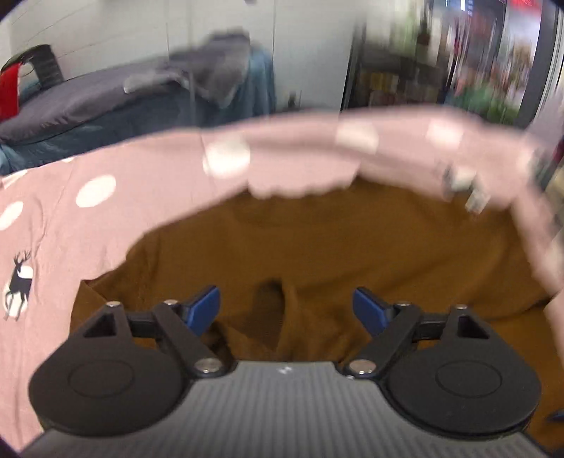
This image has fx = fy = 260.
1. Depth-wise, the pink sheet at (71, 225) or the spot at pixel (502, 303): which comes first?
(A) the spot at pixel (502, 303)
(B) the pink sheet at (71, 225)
A
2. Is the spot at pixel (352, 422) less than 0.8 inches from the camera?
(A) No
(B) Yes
A
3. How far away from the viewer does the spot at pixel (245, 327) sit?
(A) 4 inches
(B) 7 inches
B
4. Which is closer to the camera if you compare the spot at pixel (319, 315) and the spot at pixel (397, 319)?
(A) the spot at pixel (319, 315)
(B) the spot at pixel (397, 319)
B
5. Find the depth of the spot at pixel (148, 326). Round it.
3 inches.
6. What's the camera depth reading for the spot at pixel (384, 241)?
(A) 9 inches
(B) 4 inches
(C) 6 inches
A
